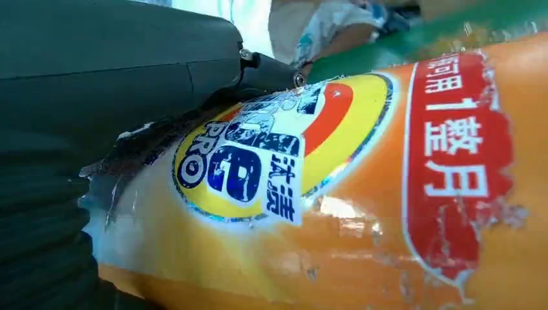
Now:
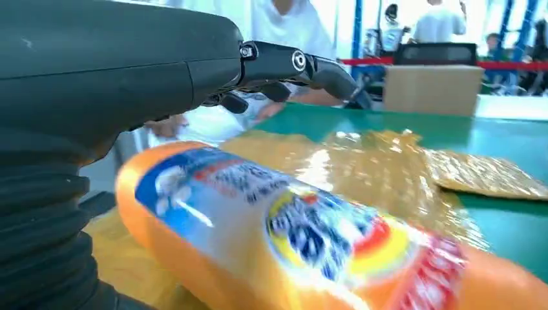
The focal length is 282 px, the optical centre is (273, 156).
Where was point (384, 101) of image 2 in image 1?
[419, 15]
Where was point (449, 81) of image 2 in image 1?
out of view
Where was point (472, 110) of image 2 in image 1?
out of view
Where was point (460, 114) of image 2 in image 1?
out of view
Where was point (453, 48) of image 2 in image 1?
out of view
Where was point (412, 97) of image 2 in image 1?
out of view
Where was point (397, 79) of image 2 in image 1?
out of view
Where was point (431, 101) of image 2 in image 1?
out of view
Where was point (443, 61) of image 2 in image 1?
out of view
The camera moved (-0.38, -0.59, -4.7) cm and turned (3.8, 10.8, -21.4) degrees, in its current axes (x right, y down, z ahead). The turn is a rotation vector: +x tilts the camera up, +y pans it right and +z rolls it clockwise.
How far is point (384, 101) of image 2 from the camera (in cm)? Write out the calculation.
In image 1: (419, 15)
Lens distortion: small
Corrected for the turn = (419, 15) rotated by (-3.8, -10.8, 21.4) degrees = (388, 94)
Parallax in y = 94 − 101 = -7 px, too small to triangulate
Depth by eye ≈ 72.3 cm
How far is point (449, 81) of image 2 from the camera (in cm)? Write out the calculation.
In image 1: out of view, so can't triangulate
Depth by eye ≈ 65.6 cm
